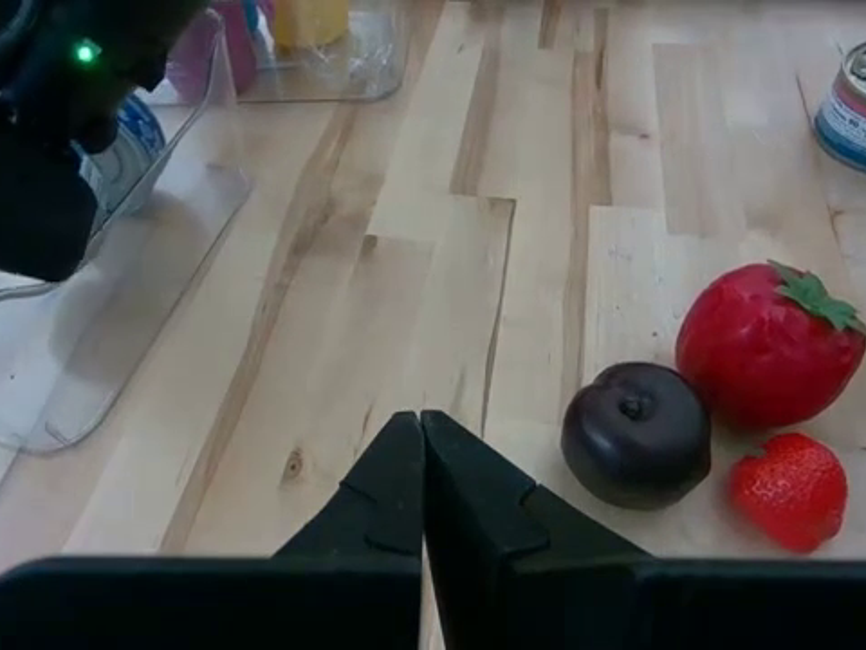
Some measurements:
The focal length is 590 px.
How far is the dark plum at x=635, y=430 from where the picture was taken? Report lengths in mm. Estimated at 220 mm.
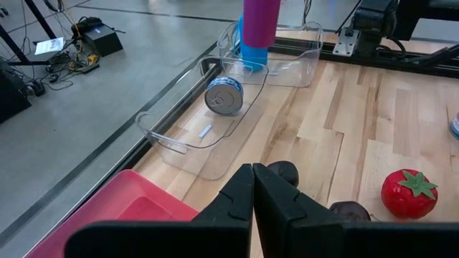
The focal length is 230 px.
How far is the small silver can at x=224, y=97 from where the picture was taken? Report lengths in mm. Estimated at 509 mm.
